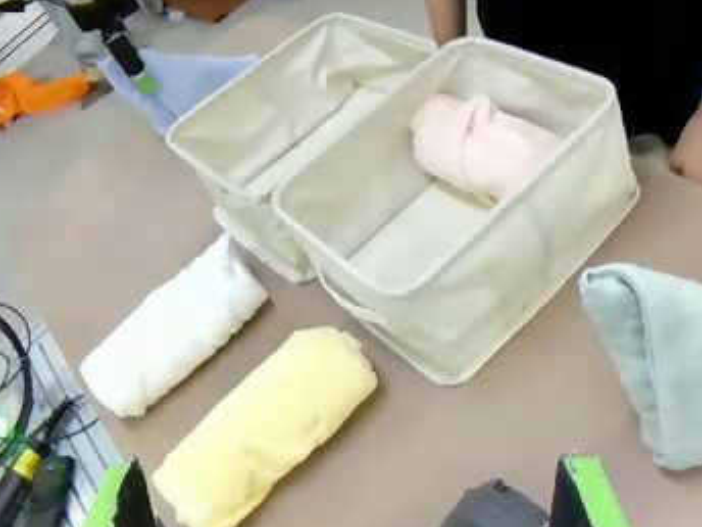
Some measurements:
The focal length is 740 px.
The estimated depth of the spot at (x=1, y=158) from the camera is 345 cm.
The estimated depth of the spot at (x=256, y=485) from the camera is 62 cm.
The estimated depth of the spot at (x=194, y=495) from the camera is 61 cm.
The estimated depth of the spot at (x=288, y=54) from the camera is 90 cm.
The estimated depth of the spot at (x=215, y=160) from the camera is 90 cm.
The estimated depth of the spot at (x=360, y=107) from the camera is 95 cm.
